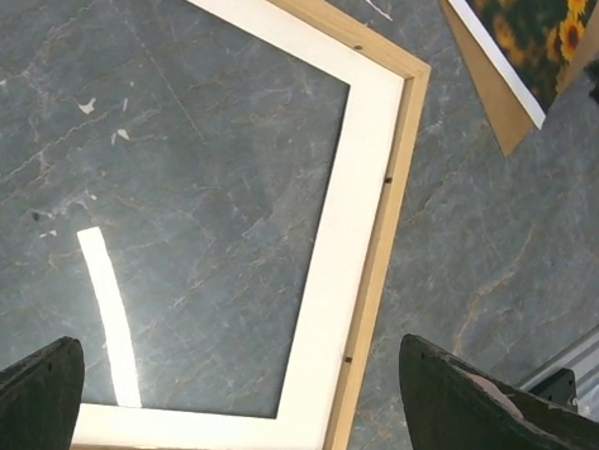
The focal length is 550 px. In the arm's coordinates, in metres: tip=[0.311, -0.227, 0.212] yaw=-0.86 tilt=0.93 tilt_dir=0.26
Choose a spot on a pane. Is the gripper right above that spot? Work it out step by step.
Pane: at (60, 173)
Spot straight below the gripper: (68, 289)
Gap right in the image ≈ -0.003 m
Gap up in the image ≈ 0.067 m
Image right, in the arm's axes = (cos(yaw), sin(yaw)) = (cos(-0.86), sin(-0.86)) = (0.652, -0.758)
Image up, in the arm's axes = (-sin(yaw), cos(yaw)) = (0.758, 0.652)
Move = gap right × image right + gap up × image up = -0.003 × (0.652, -0.758) + 0.067 × (0.758, 0.652) = (0.049, 0.046) m
Target = tip + move = (0.311, -0.227) + (0.049, 0.046) = (0.360, -0.181) m
Length of the move = √(0.049² + 0.046²) = 0.067 m
Lined up (within 0.02 m)? 0.067 ≥ 0.02, so no
